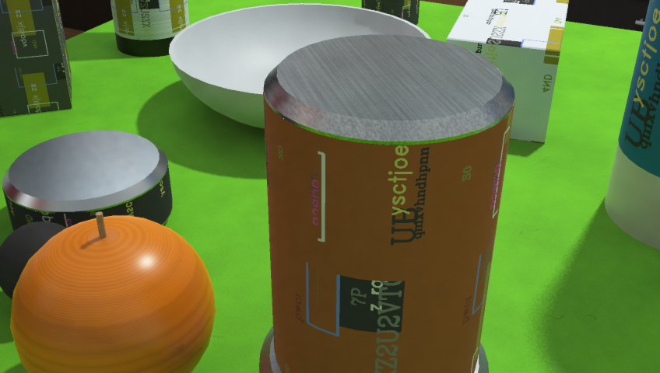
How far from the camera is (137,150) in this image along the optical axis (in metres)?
0.412

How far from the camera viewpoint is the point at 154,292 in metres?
0.267

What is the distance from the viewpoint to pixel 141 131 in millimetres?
510

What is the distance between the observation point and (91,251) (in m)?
0.271

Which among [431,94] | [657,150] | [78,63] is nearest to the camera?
[431,94]

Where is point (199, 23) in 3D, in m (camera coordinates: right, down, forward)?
(-0.097, -0.121, 0.558)

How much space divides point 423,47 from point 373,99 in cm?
4.4

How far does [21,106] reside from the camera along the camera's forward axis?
20.79 inches

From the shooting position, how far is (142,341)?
263 millimetres

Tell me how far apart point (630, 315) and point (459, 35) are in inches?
8.52

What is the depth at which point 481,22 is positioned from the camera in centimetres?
51.0

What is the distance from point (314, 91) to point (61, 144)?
253 mm

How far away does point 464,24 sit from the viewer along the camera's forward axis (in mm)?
505

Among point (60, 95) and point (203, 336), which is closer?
point (203, 336)

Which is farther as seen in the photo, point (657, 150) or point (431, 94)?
point (657, 150)

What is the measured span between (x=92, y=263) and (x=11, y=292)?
8.9 centimetres

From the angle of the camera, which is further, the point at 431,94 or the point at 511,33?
the point at 511,33

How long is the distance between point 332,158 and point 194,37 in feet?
1.250

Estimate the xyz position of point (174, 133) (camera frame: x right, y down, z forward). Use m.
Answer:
(-0.105, -0.036, 0.508)

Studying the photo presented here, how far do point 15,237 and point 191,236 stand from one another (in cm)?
9.5

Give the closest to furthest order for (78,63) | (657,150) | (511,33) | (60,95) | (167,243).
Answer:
(167,243) → (657,150) → (511,33) → (60,95) → (78,63)

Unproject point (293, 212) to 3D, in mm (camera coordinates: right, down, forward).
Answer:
(-11, 8, 218)

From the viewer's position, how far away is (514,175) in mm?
462
